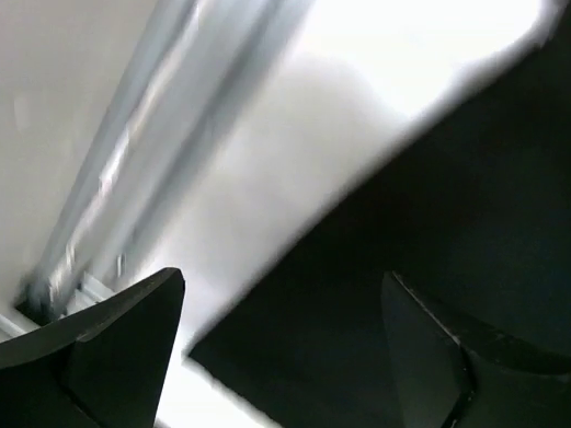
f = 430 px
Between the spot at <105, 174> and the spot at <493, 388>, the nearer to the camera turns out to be the spot at <493, 388>.
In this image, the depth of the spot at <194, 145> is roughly 20 centimetres.
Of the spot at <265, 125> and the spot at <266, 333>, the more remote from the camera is the spot at <266, 333>.
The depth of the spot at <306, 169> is 17 centimetres.
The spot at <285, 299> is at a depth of 20 centimetres.
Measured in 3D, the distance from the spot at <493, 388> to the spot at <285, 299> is 14 centimetres.
